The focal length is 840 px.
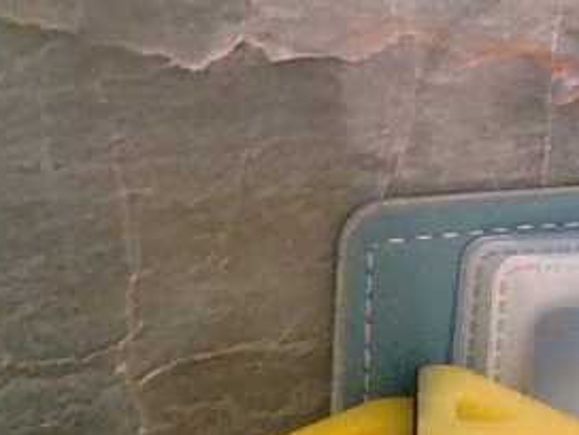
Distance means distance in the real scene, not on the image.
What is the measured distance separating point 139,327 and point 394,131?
0.106 feet

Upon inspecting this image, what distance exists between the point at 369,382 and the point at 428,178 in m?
0.024

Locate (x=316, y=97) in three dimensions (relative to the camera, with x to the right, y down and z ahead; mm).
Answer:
(3, -12, 83)

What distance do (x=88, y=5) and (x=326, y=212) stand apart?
0.031 meters

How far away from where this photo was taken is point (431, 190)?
9.0 cm

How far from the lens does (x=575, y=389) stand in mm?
94

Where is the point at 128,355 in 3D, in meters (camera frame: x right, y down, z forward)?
(-0.016, 0.013, 0.089)

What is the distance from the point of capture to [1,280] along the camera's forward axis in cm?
8.4

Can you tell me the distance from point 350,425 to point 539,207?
3.2 centimetres

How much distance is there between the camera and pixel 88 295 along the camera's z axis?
0.282 ft

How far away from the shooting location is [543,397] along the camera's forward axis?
94mm

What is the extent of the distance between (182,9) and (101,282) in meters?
0.028

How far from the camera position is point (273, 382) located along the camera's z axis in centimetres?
9.4

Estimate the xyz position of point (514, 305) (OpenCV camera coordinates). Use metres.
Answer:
(0.024, 0.010, 0.090)

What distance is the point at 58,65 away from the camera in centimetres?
7.7

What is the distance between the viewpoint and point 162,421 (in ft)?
0.306

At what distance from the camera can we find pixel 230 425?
0.313 feet

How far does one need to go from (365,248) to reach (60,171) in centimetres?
3.1
